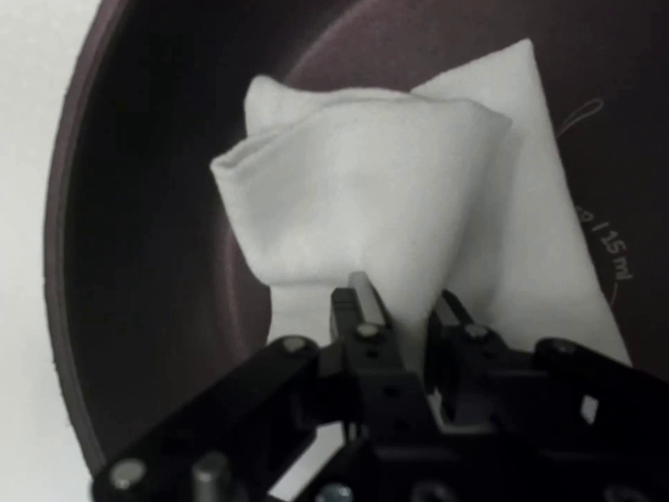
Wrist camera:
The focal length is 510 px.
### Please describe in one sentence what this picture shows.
A black mechanical gripper is positioned over a folded white cloth lying inside a dark, round pan on a pale surface.

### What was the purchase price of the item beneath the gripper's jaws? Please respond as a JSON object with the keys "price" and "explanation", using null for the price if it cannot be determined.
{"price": null, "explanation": "The purchase price cannot be determined from the photograph."}

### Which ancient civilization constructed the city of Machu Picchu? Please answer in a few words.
The Inca civilization.

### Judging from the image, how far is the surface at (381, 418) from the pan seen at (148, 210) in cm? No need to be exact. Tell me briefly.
The straight-line distance between the surface at (381, 418) and the pan seen at (148, 210) is 12 cm.

